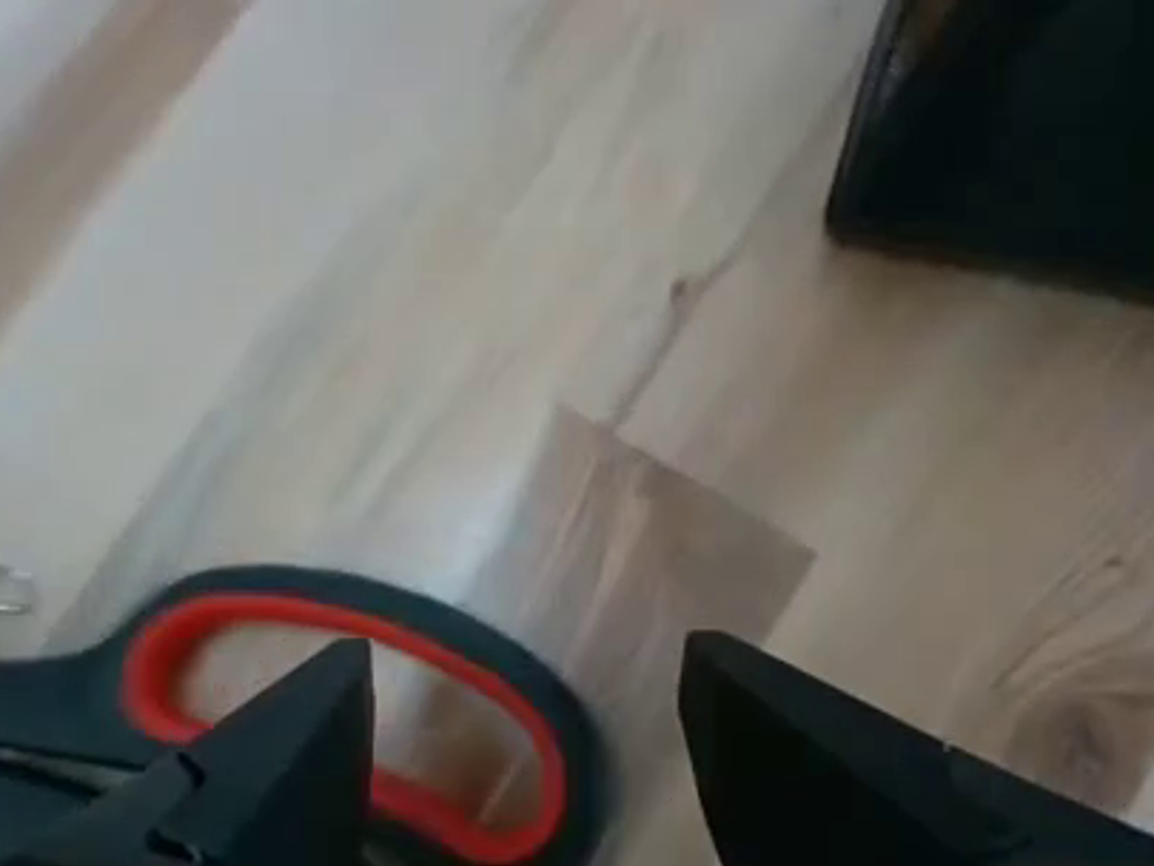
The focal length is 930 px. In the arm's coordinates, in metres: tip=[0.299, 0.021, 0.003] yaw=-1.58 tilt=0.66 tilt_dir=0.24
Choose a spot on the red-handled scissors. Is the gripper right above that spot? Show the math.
Red-handled scissors: at (568, 750)
Spot straight below the gripper: (542, 691)
Gap right in the picture ≈ 0.003 m
Gap up in the picture ≈ -0.007 m
Picture right, in the arm's axes = (cos(yaw), sin(yaw)) = (cos(-1.58), sin(-1.58)) = (-0.009, -1.000)
Picture up, in the arm's axes = (-sin(yaw), cos(yaw)) = (1.000, -0.009)
Move = gap right · picture right + gap up · picture up = 0.003 · (-0.009, -1.000) + (-0.007) · (1.000, -0.009) = (-0.007, -0.003) m
New position = tip + move = (0.299, 0.021) + (-0.007, -0.003) = (0.292, 0.018) m
Length of the move = √((-0.007)² + (-0.003)²) = 0.008 m
Lined up (within 0.02 m)? 0.008 < 0.02, so yes
